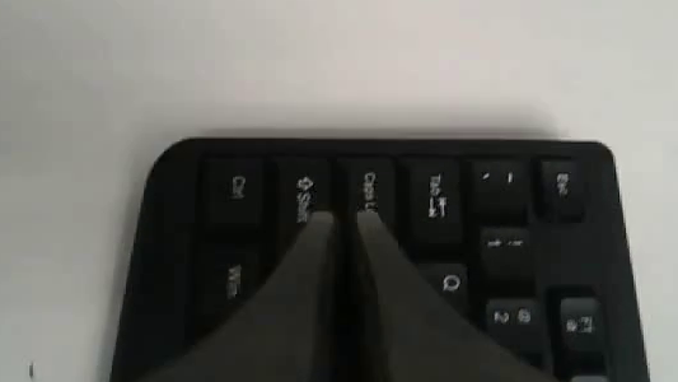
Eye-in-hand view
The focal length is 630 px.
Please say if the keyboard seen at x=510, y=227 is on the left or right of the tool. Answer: right
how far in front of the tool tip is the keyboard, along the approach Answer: 0.055 m
